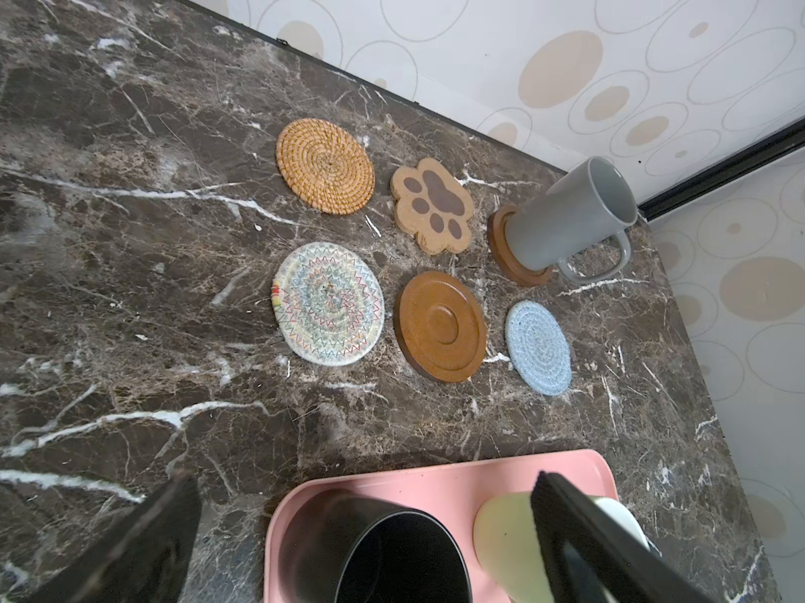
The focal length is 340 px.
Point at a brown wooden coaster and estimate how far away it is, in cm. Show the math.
Location: (439, 321)
Edge pixels: (424, 272), (455, 381)
Span in the image = sqrt((455 - 424)^2 + (381 - 272)^2) = 113 px
True span ≈ 10.7 cm
Depth = focal length * true span / span in the image = 340 * 10.7 / 113 = 32.2 cm
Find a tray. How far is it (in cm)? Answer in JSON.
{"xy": [447, 491], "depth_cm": 29.6}
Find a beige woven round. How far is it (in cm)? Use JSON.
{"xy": [322, 160], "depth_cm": 34.6}
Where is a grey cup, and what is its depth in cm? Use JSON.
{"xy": [584, 210], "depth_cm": 35.1}
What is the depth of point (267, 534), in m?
0.220
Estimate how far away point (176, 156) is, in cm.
28.5
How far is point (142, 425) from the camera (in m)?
0.218
